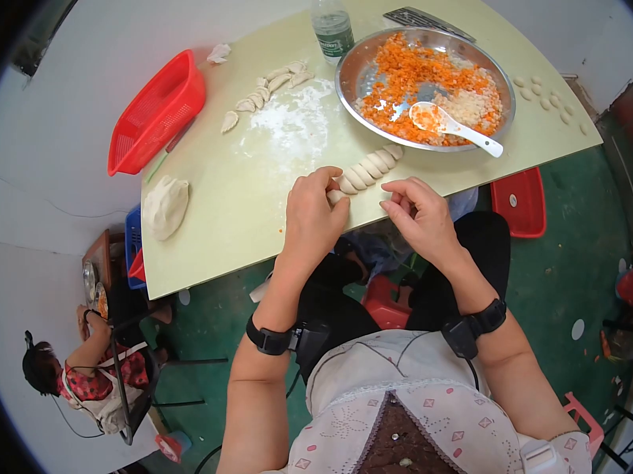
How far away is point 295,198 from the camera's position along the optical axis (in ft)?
0.911

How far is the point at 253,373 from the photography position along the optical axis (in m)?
0.272

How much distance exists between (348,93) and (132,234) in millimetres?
1253

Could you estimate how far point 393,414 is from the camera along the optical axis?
0.199 meters

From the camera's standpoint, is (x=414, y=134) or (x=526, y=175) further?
(x=526, y=175)

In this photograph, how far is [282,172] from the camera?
1.162ft

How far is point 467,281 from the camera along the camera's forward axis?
248mm

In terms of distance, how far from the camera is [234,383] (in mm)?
266

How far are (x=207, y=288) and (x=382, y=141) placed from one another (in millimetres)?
1187

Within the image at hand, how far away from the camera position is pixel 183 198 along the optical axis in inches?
15.33

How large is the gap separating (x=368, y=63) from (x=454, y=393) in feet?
1.643

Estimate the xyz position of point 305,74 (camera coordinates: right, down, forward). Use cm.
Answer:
(-2.7, -29.2, 36.5)

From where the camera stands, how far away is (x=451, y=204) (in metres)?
0.760

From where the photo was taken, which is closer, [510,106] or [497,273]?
[510,106]

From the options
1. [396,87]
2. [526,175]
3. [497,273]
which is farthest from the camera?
[526,175]

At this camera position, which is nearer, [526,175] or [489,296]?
[489,296]

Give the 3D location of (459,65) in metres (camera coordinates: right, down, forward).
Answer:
(0.241, -0.303, 0.288)

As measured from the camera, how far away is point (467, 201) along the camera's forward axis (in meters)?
0.805

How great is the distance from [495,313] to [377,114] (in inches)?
12.52

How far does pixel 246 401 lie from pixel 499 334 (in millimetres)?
336

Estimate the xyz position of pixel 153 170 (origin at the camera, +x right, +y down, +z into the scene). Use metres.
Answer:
(-0.378, -0.153, 0.455)

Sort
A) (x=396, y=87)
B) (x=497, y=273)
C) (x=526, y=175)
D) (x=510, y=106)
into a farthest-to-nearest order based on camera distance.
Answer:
(x=526, y=175), (x=497, y=273), (x=396, y=87), (x=510, y=106)

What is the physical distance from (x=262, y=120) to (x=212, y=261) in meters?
0.251
